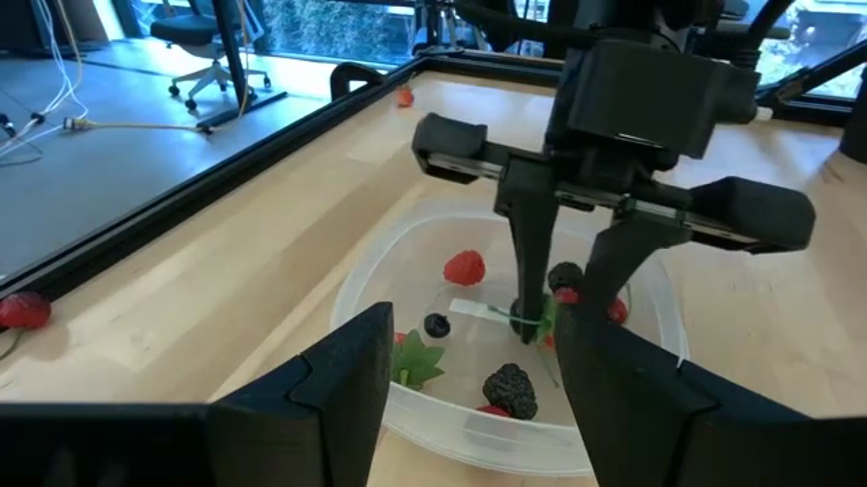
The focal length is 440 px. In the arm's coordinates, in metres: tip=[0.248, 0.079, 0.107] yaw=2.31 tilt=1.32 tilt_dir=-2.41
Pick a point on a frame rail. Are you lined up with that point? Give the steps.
Frame rail: at (136, 241)
Where the gripper would land if lowered straight down: below the image
Gap right in the image ≈ -0.232 m
Gap up in the image ≈ 0.190 m
Image right, in the arm's axes = (cos(yaw), sin(yaw)) = (cos(2.31), sin(2.31)) = (-0.674, 0.739)
Image up, in the arm's axes = (-sin(yaw), cos(yaw)) = (-0.739, -0.674)
Move = gap right × image right + gap up × image up = -0.232 × (-0.674, 0.739) + 0.190 × (-0.739, -0.674) = (0.016, -0.300) m
Target = tip + move = (0.248, 0.079) + (0.016, -0.300) = (0.264, -0.221) m
Distance to move = √(0.016² + (-0.300)²) = 0.300 m
Lined up (within 0.02 m)? 0.300 ≥ 0.02, so no
